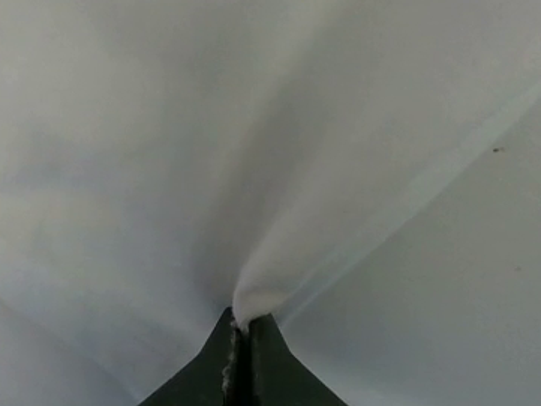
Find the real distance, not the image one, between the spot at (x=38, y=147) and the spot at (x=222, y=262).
5.5 centimeters
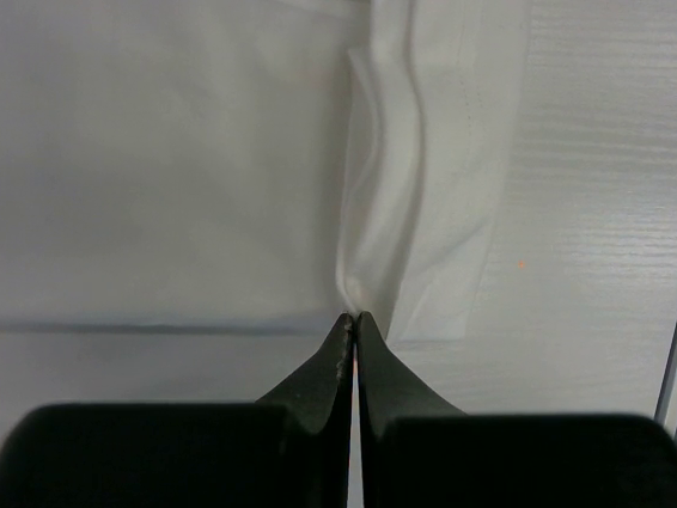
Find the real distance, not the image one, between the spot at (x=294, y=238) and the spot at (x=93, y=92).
7.4 centimeters
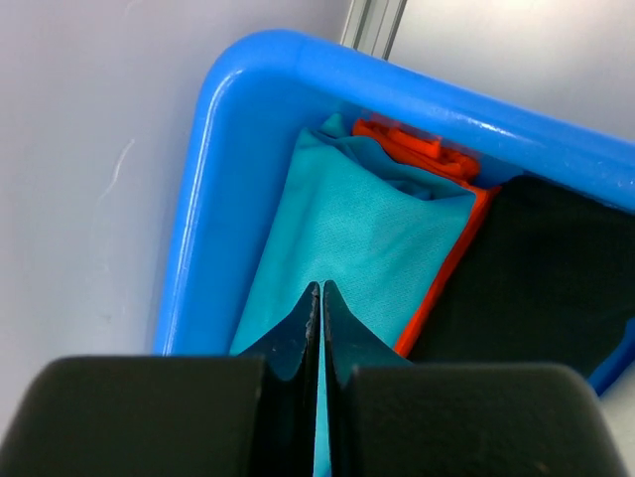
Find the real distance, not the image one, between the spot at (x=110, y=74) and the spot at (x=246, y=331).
16.2 centimeters
